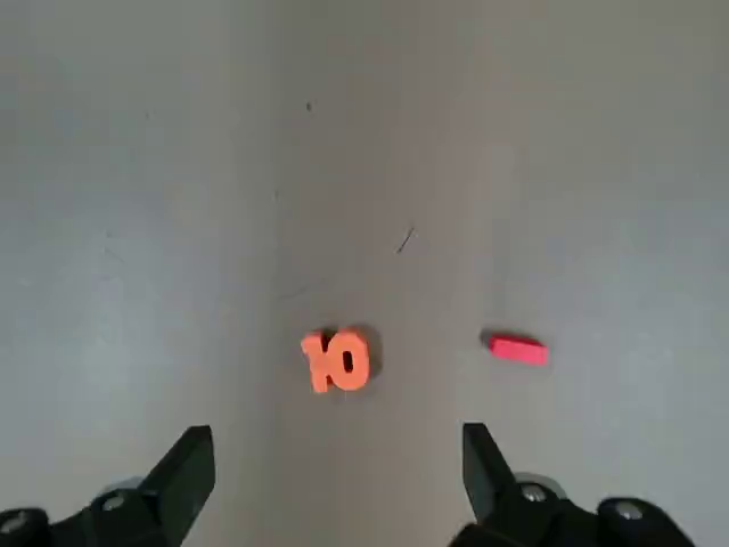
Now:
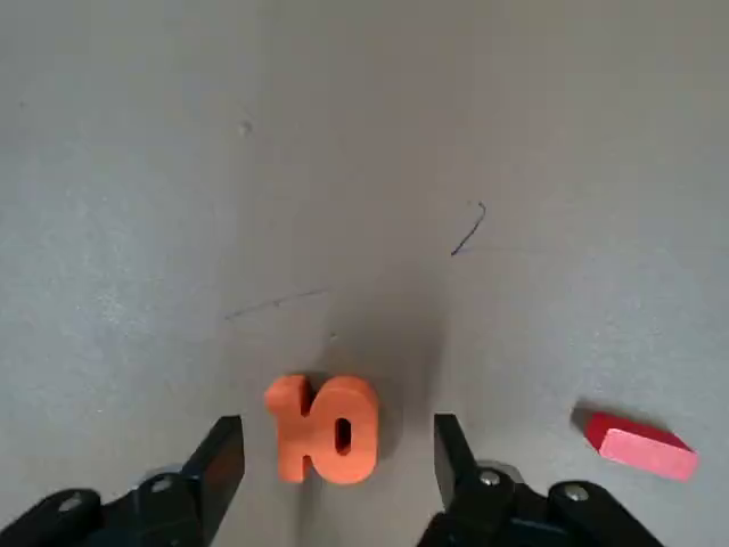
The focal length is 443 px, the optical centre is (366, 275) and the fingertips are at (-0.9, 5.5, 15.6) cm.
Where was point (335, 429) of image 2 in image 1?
[343, 358]
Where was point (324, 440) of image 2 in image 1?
[337, 365]
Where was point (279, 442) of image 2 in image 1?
[311, 370]
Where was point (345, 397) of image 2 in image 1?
[347, 339]
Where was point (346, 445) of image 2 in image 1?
[350, 366]
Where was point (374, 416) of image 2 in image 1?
[364, 347]
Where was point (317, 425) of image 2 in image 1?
[332, 357]
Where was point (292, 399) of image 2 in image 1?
[316, 344]
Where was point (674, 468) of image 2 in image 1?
[536, 358]
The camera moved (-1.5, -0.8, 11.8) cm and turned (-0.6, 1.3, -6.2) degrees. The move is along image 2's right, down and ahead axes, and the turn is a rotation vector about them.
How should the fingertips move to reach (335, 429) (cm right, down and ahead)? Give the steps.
Match in image 1: (343, 358)
Lens distortion: small
With the camera's turn undone = (343, 358) rotated by (0.6, -1.3, 6.2) degrees = (324, 350)
Shift in y = 350 - 429 = -79 px
Pixels from centre = 350 - 275 = 75 px
Depth = (focal length * move down - pixels from centre * move ahead) / shift = (443 * (-0.8) - 75 * 11.8) / (-79) = (-354.4 - 885) / (-79) = -1239.4 / (-79) = 15.7 cm
Right of the camera = (x - centre x) * depth / focal length = (335 - 366) * 15.7 / 443 = -1.1 cm
Down from the camera = (y - centre y) * depth / focal length = (429 - 275) * 15.7 / 443 = 5.5 cm
From the fingertips = (right, down, depth) - fingertips = (-1.1, 5.5, 15.7) - (-0.9, 5.5, 15.6) = (-0.2, 0.0, 0.1) cm
Between the fingers? yes
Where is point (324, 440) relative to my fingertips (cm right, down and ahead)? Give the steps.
Match in image 1: (337, 365)
Lens distortion: small
With the camera's turn undone = (337, 365) rotated by (0.6, -1.3, 6.2) degrees = (318, 356)
Shift in y = 356 - 440 = -84 px
Pixels from centre = 356 - 275 = 81 px
Depth = (focal length * move down - pixels from centre * move ahead) / shift = (443 * (-0.8) - 81 * 11.8) / (-84) = (-354.4 - 955.8) / (-84) = -1310.2 / (-84) = 15.6 cm
Right of the camera = (x - centre x) * depth / focal length = (324 - 366) * 15.6 / 443 = -1.5 cm
Down from the camera = (y - centre y) * depth / focal length = (440 - 275) * 15.6 / 443 = 5.8 cm
From the fingertips = (right, down, depth) - fingertips = (-1.5, 5.8, 15.6) - (-0.9, 5.5, 15.6) = (-0.6, 0.3, 0.0) cm
Between the fingers? yes
